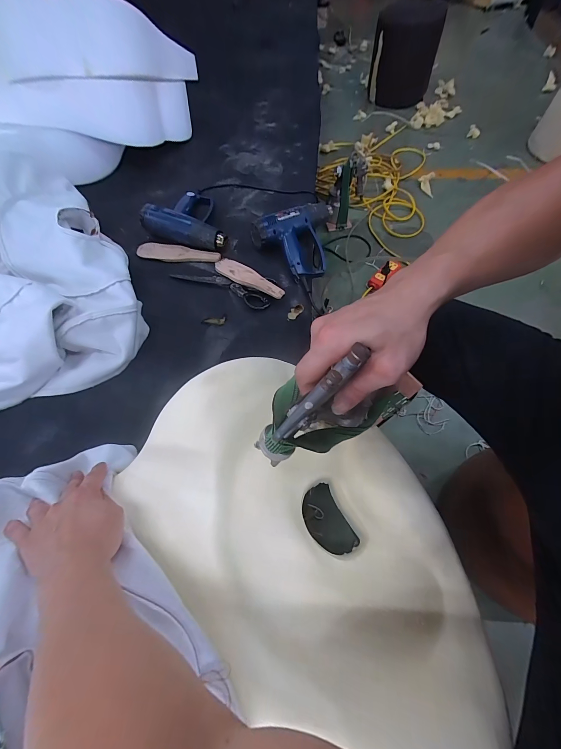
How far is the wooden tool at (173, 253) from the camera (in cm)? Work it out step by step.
Edges: (137, 249), (220, 259)
Real size across the view ≈ 22.7 cm
Size in pixels = √((220 - 137)² + (259 - 249)²) = 84 px
Focal length ≈ 290 px
Depth = focal length · real size / size in pixels = 290 · 22.7 / 84 = 78.4 cm
